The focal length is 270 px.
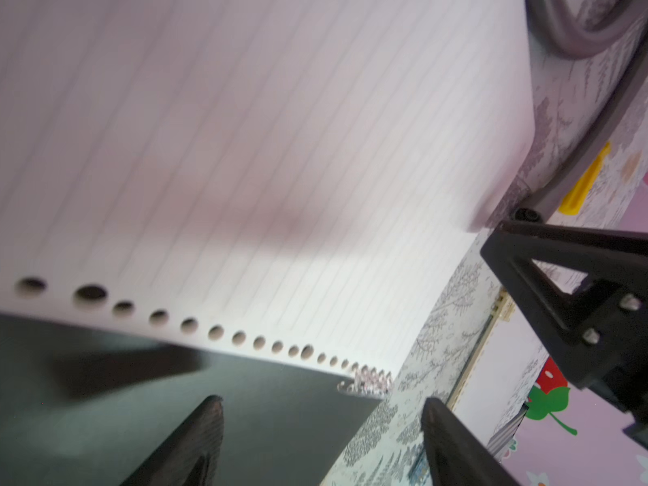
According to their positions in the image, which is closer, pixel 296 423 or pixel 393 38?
pixel 393 38

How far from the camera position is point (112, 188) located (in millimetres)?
69

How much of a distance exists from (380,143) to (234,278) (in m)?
0.072

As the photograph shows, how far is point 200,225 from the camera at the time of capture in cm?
8.4

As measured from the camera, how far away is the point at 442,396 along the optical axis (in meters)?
0.262

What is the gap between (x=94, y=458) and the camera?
0.294 feet

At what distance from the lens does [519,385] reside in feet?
1.460

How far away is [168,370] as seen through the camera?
3.69 inches

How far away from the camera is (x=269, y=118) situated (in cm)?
8.2

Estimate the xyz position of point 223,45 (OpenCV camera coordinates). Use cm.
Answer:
(-2.5, -4.7, 7.1)

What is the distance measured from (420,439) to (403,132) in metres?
0.292

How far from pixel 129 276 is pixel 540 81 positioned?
0.222m

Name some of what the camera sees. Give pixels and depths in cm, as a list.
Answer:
- spiral (366, 382): 17.0 cm

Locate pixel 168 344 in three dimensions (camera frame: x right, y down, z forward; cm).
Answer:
(-5.2, 3.2, 9.1)

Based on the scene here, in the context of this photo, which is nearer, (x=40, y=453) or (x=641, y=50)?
(x=40, y=453)

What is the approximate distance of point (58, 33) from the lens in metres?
0.057

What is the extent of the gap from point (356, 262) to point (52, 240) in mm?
99

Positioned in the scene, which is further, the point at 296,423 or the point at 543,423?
the point at 543,423
